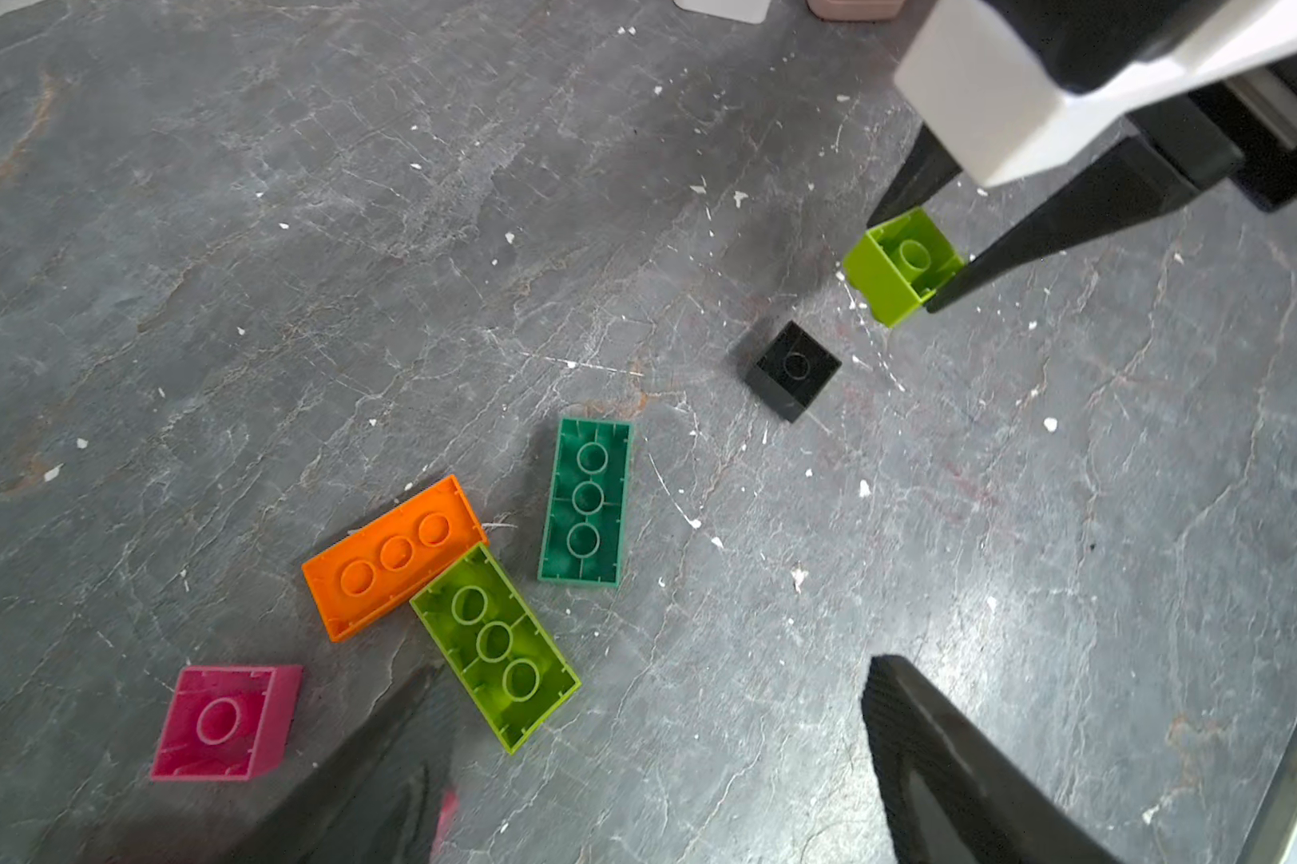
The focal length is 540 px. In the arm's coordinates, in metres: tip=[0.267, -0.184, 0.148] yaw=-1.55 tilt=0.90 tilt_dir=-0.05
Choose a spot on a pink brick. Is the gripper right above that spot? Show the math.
Pink brick: at (224, 723)
Spot straight below the gripper: (636, 674)
Offset right in the image ≈ -0.144 m
Offset up in the image ≈ -0.013 m
Image right, in the arm's axes = (cos(yaw), sin(yaw)) = (cos(-1.55), sin(-1.55)) = (0.021, -1.000)
Image up, in the arm's axes = (-sin(yaw), cos(yaw)) = (1.000, 0.021)
Move = offset right × image right + offset up × image up = -0.144 × (0.021, -1.000) + (-0.013) × (1.000, 0.021) = (-0.016, 0.144) m
Target = tip + move = (0.267, -0.184) + (-0.016, 0.144) = (0.251, -0.040) m
Distance to move = √((-0.016)² + 0.144²) = 0.145 m
Lined up (within 0.02 m)? 0.145 ≥ 0.02, so no
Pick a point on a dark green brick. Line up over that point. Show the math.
Dark green brick: at (585, 500)
Spot straight below the gripper: (636, 674)
Offset right in the image ≈ -0.023 m
Offset up in the image ≈ 0.062 m
Image right, in the arm's axes = (cos(yaw), sin(yaw)) = (cos(-1.55), sin(-1.55)) = (0.021, -1.000)
Image up, in the arm's axes = (-sin(yaw), cos(yaw)) = (1.000, 0.021)
Move = offset right × image right + offset up × image up = -0.023 × (0.021, -1.000) + 0.062 × (1.000, 0.021) = (0.062, 0.024) m
Target = tip + move = (0.267, -0.184) + (0.062, 0.024) = (0.329, -0.160) m
Distance to move = √(0.062² + 0.024²) = 0.066 m
Lined up to begin with (within 0.02 m)? 0.066 ≥ 0.02, so no
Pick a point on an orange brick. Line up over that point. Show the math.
Orange brick: at (394, 556)
Spot straight below the gripper: (636, 674)
Offset right in the image ≈ -0.099 m
Offset up in the image ≈ 0.042 m
Image right, in the arm's axes = (cos(yaw), sin(yaw)) = (cos(-1.55), sin(-1.55)) = (0.021, -1.000)
Image up, in the arm's axes = (-sin(yaw), cos(yaw)) = (1.000, 0.021)
Move = offset right × image right + offset up × image up = -0.099 × (0.021, -1.000) + 0.042 × (1.000, 0.021) = (0.040, 0.100) m
Target = tip + move = (0.267, -0.184) + (0.040, 0.100) = (0.307, -0.084) m
Distance to move = √(0.040² + 0.100²) = 0.108 m
Lined up to begin with (within 0.02 m)? 0.108 ≥ 0.02, so no
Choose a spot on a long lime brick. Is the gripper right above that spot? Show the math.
Long lime brick: at (494, 646)
Spot straight below the gripper: (636, 674)
Offset right in the image ≈ -0.055 m
Offset up in the image ≈ 0.010 m
Image right, in the arm's axes = (cos(yaw), sin(yaw)) = (cos(-1.55), sin(-1.55)) = (0.021, -1.000)
Image up, in the arm's axes = (-sin(yaw), cos(yaw)) = (1.000, 0.021)
Move = offset right × image right + offset up × image up = -0.055 × (0.021, -1.000) + 0.010 × (1.000, 0.021) = (0.009, 0.055) m
Target = tip + move = (0.267, -0.184) + (0.009, 0.055) = (0.276, -0.129) m
Distance to move = √(0.009² + 0.055²) = 0.056 m
Lined up (within 0.02 m)? 0.056 ≥ 0.02, so no
